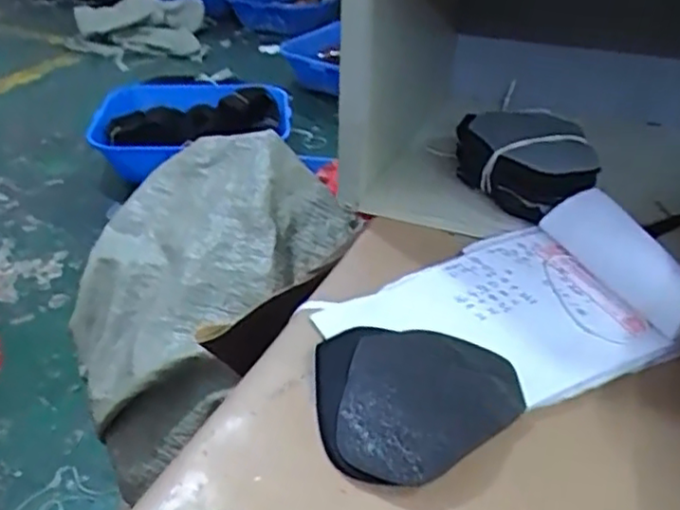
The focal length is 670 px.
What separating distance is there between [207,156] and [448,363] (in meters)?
0.710

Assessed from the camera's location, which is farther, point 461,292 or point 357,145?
point 357,145

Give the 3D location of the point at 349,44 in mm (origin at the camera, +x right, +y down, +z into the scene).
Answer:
(6, -131, 414)

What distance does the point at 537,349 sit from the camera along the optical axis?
0.405 meters

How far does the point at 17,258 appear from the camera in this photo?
1565 mm

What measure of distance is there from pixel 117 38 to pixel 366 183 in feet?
6.264

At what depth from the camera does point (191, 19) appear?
7.412ft

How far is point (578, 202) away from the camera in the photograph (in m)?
0.489

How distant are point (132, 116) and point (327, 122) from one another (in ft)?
2.024

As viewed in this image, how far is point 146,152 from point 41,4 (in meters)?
1.177

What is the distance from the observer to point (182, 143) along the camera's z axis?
5.400 ft

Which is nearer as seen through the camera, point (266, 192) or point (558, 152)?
point (558, 152)

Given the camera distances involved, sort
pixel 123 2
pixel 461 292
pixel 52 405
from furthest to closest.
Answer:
pixel 123 2, pixel 52 405, pixel 461 292

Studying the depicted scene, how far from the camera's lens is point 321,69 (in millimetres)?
2043

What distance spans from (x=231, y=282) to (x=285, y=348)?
19.23 inches

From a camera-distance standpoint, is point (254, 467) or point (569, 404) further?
point (569, 404)

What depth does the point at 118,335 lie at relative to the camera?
2.953 feet

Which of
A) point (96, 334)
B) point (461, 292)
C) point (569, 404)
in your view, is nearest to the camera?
point (569, 404)

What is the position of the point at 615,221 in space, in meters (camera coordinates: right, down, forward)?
(0.193, -0.024, 0.467)

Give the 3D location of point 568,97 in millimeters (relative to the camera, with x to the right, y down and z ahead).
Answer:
(234, -162, 682)

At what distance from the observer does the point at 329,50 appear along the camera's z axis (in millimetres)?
1998

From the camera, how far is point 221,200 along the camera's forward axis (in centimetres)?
95.2

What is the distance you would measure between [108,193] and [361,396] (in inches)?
59.97
